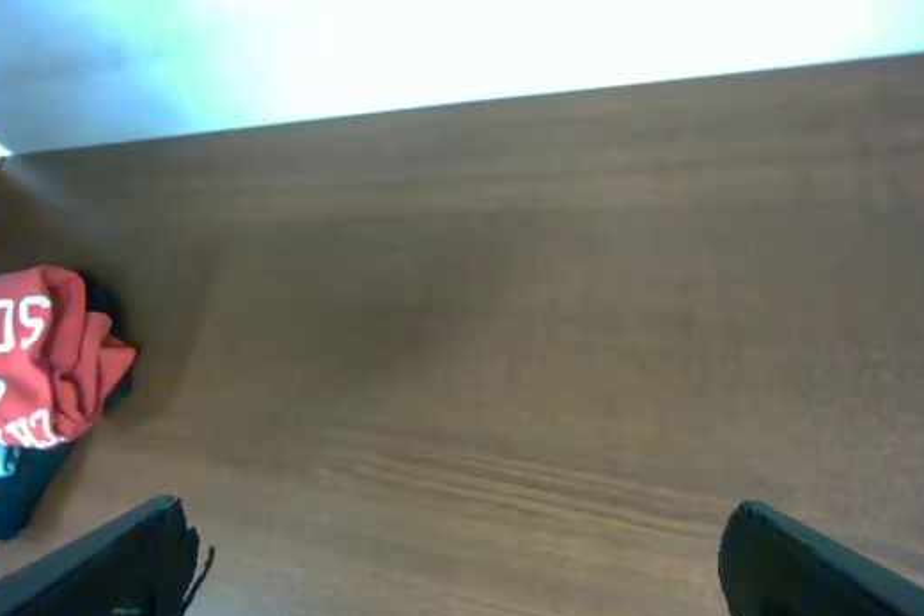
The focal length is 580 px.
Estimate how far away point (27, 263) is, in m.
0.779
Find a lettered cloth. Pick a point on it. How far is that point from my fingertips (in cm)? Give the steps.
Where the fingertips would meet: at (454, 529), depth ≈ 9.5 cm
Lettered cloth: at (9, 357), depth ≈ 53.1 cm
Forward = object depth - fingertip depth = 53.1 - 9.5 = 43.6 cm
Right of the fingertips ≈ -41.6 cm
Down from the fingertips ≈ 0.3 cm
Distance = sqrt(forward^2 + right^2 + down^2) = sqrt(43.6^2 + (-41.6)^2 + 0.3^2) = 60.3 cm
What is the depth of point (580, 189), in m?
0.534
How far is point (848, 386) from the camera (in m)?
0.387
